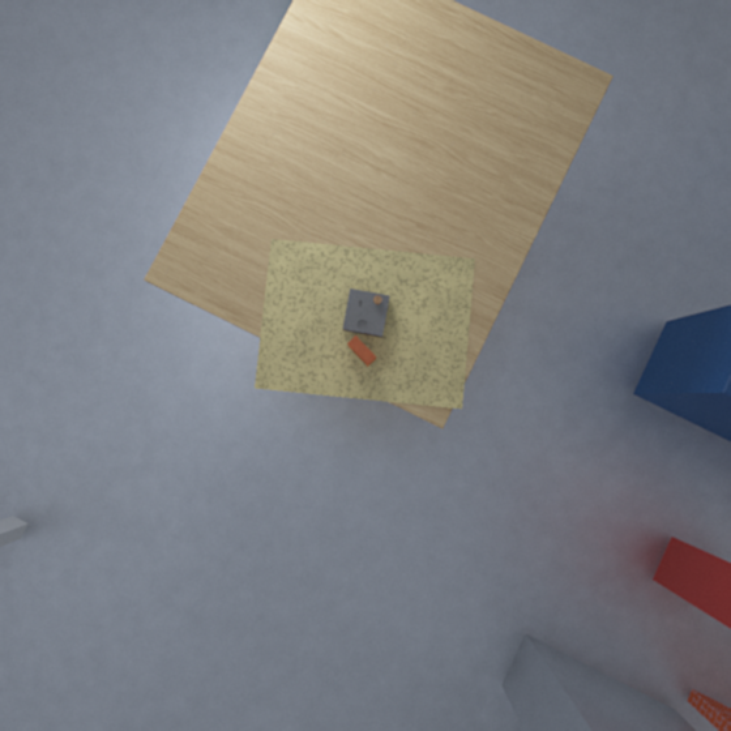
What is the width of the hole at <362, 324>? 2 cm
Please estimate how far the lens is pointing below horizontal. 86°
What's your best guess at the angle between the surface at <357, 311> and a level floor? 2°
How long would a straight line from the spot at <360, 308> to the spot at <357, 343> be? 9 cm
